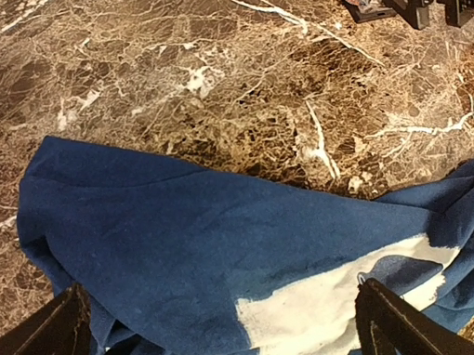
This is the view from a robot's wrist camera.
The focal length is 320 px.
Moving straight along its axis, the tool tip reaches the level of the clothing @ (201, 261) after 2.7 inches.
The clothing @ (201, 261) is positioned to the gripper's left.
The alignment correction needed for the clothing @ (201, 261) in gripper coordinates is 0.5 inches left and 2.1 inches down.
